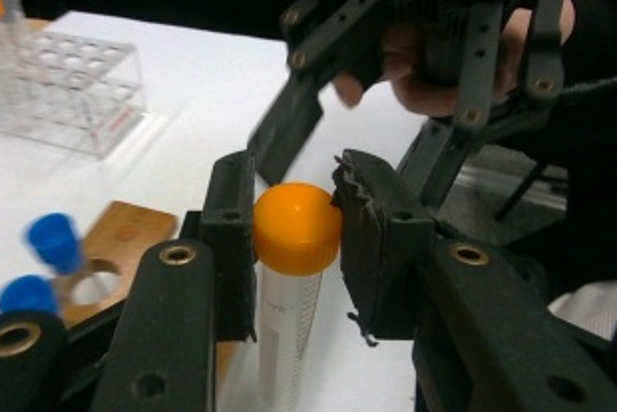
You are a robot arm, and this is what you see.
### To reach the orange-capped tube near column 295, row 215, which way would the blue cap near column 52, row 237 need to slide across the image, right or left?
right

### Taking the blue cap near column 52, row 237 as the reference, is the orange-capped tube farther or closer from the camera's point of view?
closer

